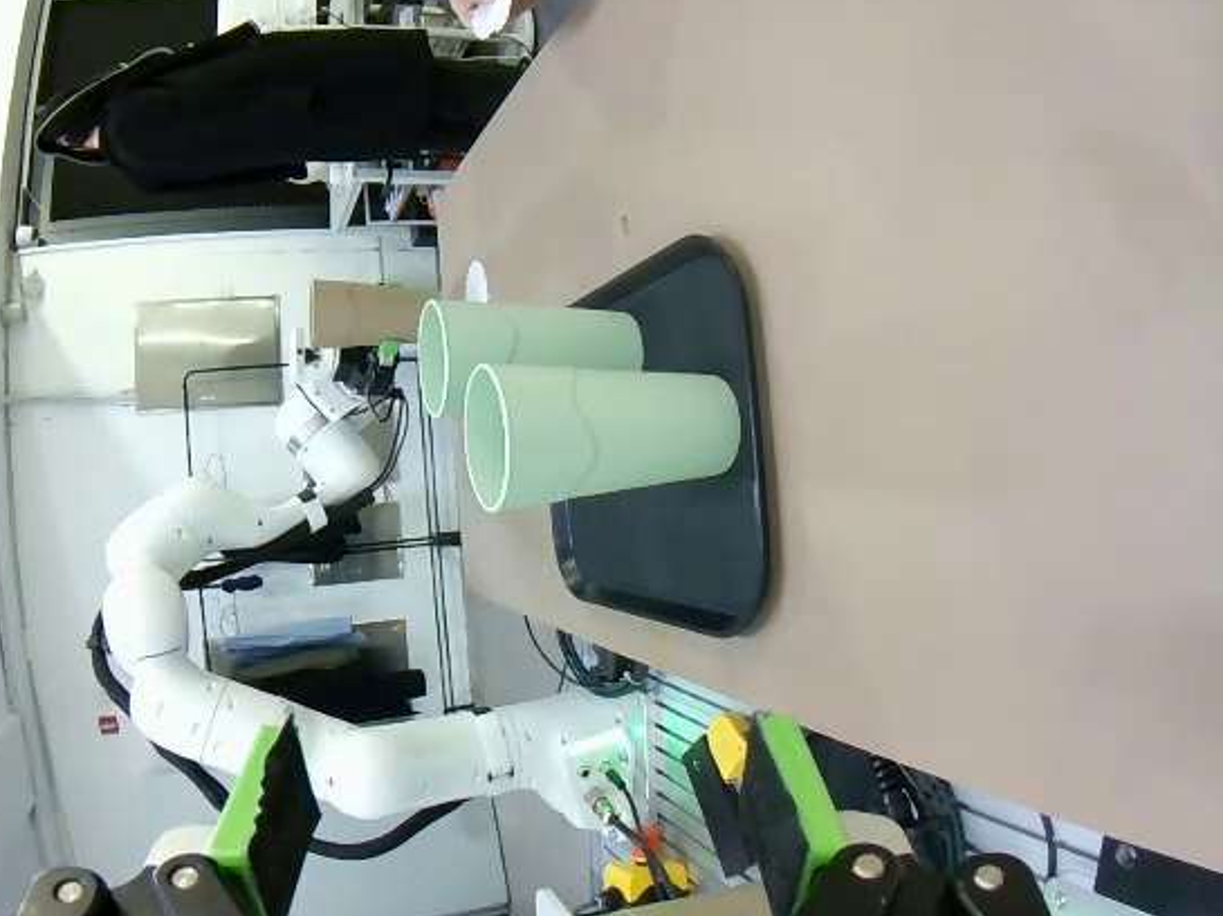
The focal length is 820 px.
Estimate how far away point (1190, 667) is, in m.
0.22
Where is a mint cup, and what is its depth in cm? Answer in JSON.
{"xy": [553, 432], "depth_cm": 44.5}
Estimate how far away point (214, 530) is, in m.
1.06
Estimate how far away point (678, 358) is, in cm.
55.4
